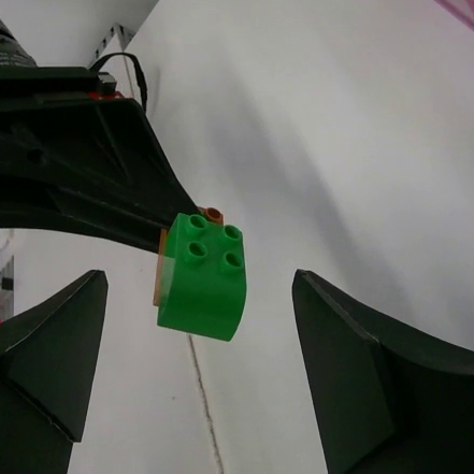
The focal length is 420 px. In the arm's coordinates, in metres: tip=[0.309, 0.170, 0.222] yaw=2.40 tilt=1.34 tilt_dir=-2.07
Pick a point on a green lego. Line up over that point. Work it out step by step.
Green lego: at (204, 275)
Where the gripper would land: (241, 291)
Error right in the picture: about -0.012 m
Error up in the picture: about 0.007 m
Picture right, in the arm's axes = (cos(yaw), sin(yaw)) = (cos(2.40), sin(2.40)) = (-0.737, 0.675)
Picture up, in the arm's axes = (-sin(yaw), cos(yaw)) = (-0.675, -0.737)
Move = error right * picture right + error up * picture up = -0.012 * (-0.737, 0.675) + 0.007 * (-0.675, -0.737) = (0.004, -0.013) m
New position = tip + move = (0.309, 0.170) + (0.004, -0.013) = (0.313, 0.157) m
Distance to move = sqrt(0.004^2 + (-0.013)^2) = 0.014 m
Already lined up (within 0.02 m)? 0.014 < 0.02, so yes
